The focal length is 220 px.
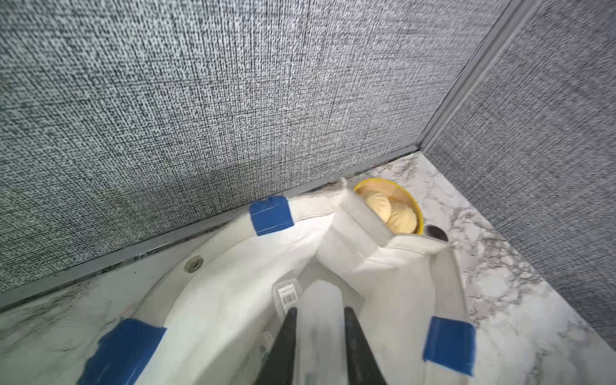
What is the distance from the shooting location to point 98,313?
30.8 centimetres

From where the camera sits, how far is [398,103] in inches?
20.66

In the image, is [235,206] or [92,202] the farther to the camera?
[235,206]

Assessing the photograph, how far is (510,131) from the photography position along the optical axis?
540 mm

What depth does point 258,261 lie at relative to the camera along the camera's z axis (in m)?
0.243

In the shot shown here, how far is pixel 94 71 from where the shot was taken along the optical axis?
8.28 inches

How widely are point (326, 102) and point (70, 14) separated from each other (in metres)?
0.318

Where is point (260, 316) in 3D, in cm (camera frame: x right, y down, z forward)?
(-8.0, 16.8, 32.1)

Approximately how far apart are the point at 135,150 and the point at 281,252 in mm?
233

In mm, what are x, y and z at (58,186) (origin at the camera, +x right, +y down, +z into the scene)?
(-318, -11, 268)

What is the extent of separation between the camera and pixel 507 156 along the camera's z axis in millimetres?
561

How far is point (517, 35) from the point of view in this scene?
1.580 feet

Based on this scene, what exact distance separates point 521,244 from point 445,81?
18.26 inches

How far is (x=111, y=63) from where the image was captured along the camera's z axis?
0.696ft

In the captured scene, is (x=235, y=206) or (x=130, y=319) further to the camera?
(x=235, y=206)

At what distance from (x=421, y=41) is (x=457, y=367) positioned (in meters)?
0.484

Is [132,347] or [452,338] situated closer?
[132,347]
